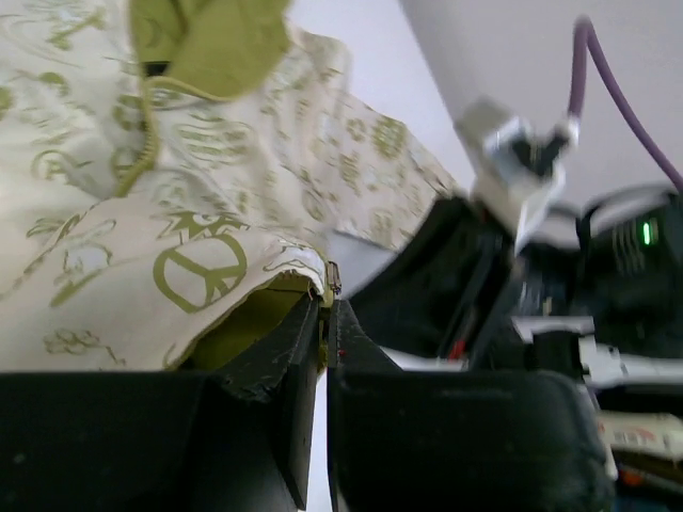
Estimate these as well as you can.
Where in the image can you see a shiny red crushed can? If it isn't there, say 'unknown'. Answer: unknown
Estimate the camera's range to the jacket @ (161, 267). If it isn't there, say 'unknown'. Answer: That's 5.6 in.
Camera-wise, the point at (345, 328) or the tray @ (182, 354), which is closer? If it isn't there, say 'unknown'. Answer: unknown
